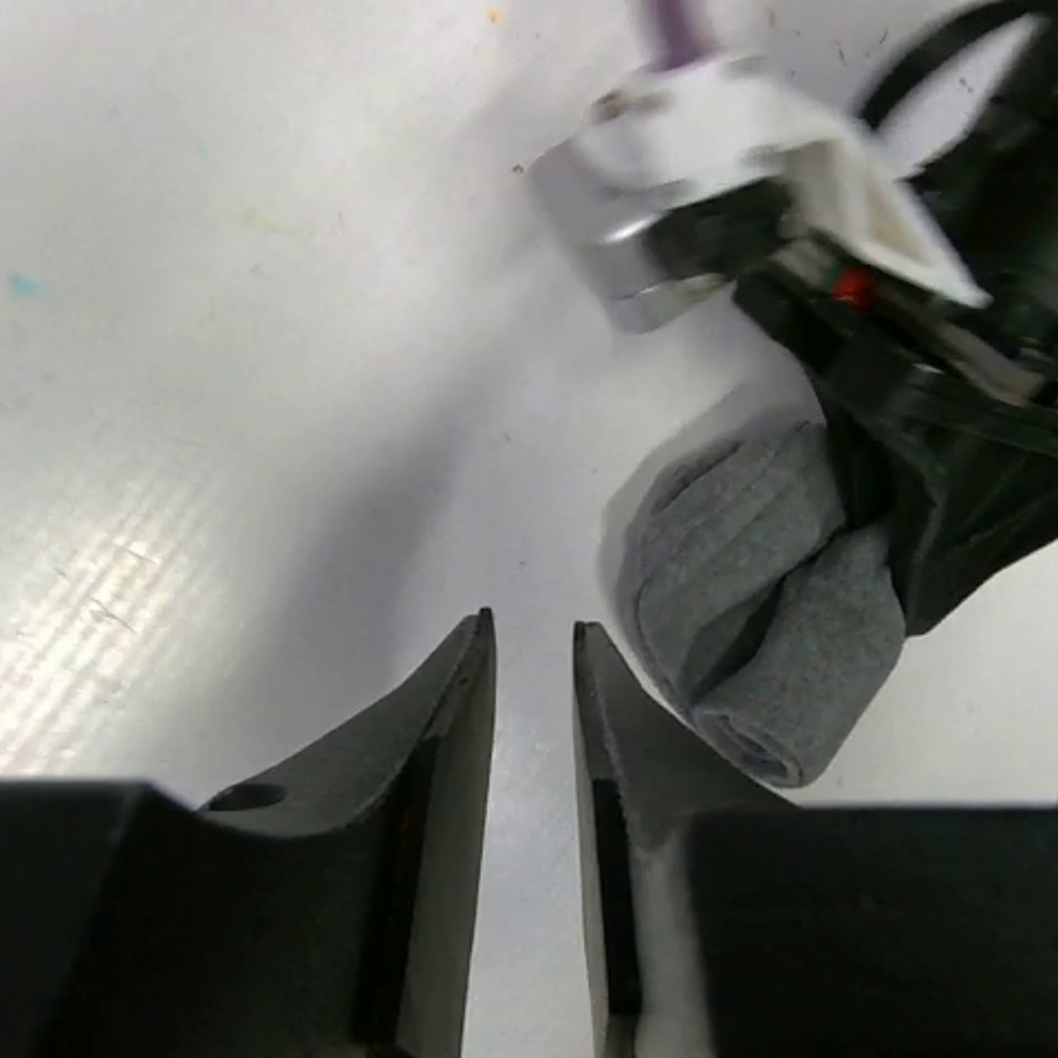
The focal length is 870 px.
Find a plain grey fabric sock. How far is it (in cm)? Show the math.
Location: (770, 618)
Edges: (690, 466), (846, 737)
Size in the image = √((846 - 690)² + (737 - 466)²) = 313 px
Physical size ≈ 8.8 cm
Depth = focal length × physical size / size in the image = 870 × 8.8 / 313 = 24.5 cm
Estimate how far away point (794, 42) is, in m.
0.275
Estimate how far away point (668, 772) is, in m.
0.082
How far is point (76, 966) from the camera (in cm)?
3.0
